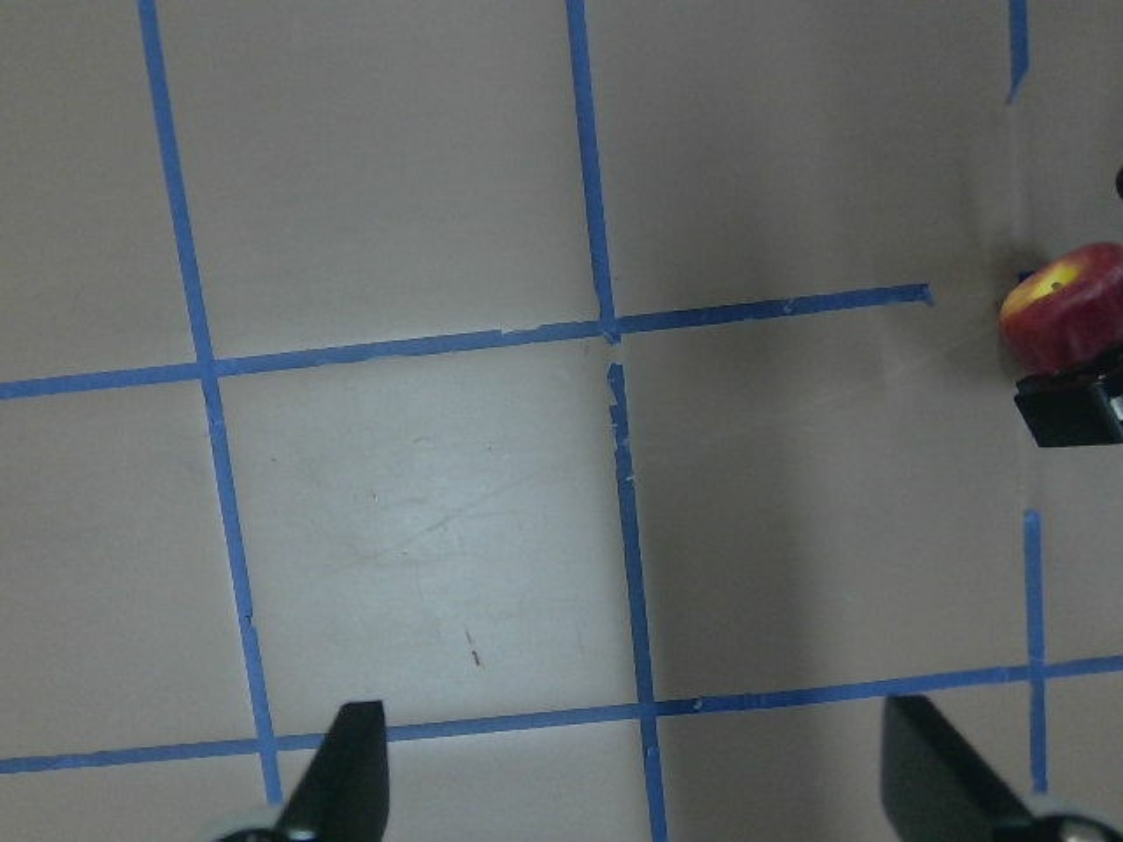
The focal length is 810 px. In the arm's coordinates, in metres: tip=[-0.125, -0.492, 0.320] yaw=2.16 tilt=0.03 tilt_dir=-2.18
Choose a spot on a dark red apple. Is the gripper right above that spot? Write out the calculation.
Dark red apple: at (1062, 316)
Spot straight below the gripper: (596, 471)
Error right in the image ≈ 0.234 m
Error up in the image ≈ 0.085 m
Image right, in the arm's axes = (cos(yaw), sin(yaw)) = (cos(2.16), sin(2.16)) = (-0.556, 0.831)
Image up, in the arm's axes = (-sin(yaw), cos(yaw)) = (-0.831, -0.556)
Move = error right × image right + error up × image up = 0.234 × (-0.556, 0.831) + 0.085 × (-0.831, -0.556) = (-0.201, 0.147) m
Goal = tip + move = (-0.125, -0.492) + (-0.201, 0.147) = (-0.326, -0.345) m
Distance to move = √((-0.201)² + 0.147²) = 0.249 m
Lined up (within 0.02 m)? 0.249 ≥ 0.02, so no
